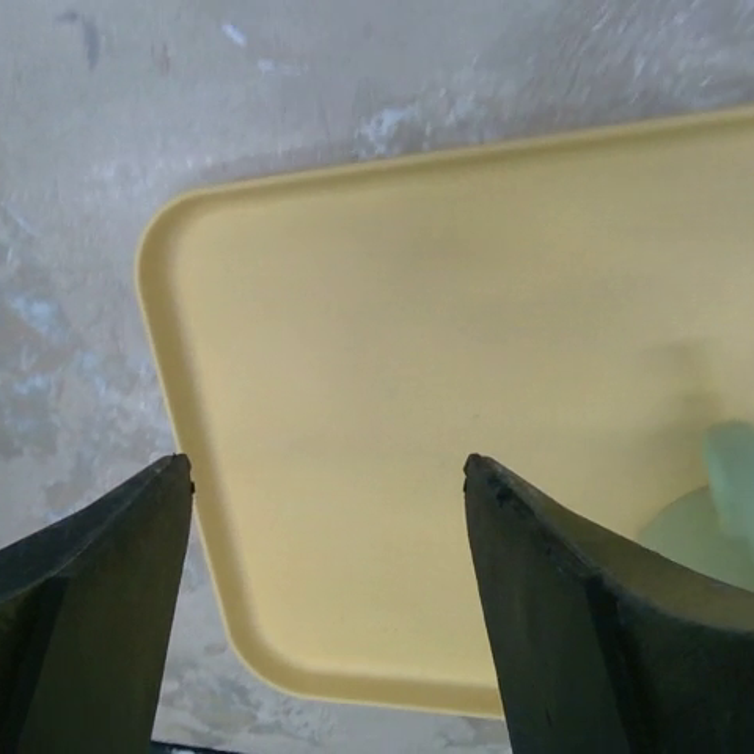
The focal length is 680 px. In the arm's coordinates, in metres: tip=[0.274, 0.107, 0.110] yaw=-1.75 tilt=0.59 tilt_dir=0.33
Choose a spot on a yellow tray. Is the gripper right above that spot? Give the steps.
Yellow tray: pixel (533, 302)
Going straight down, the gripper lands at: (415, 378)
Offset right in the picture ≈ 0.037 m
Offset up in the picture ≈ 0.030 m
Picture right, in the arm's axes = (cos(yaw), sin(yaw)) = (cos(-1.75), sin(-1.75)) = (-0.178, -0.984)
Picture up, in the arm's axes = (-sin(yaw), cos(yaw)) = (0.984, -0.178)
Move = offset right × picture right + offset up × picture up = 0.037 × (-0.178, -0.984) + 0.030 × (0.984, -0.178) = (0.023, -0.042) m
New position = tip + move = (0.274, 0.107) + (0.023, -0.042) = (0.297, 0.065) m
Distance to move = √(0.023² + (-0.042)²) = 0.048 m
Lined up (within 0.02 m)? 0.048 ≥ 0.02, so no
